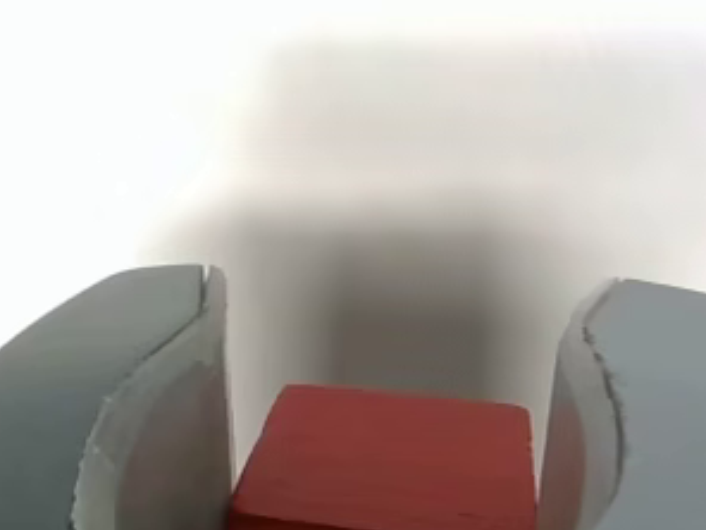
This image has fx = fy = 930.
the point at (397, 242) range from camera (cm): 23.0
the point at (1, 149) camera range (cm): 21.7
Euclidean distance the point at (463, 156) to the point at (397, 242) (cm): 2.5
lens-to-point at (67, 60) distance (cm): 21.2
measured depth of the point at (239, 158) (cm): 22.2
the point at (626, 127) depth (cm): 22.3
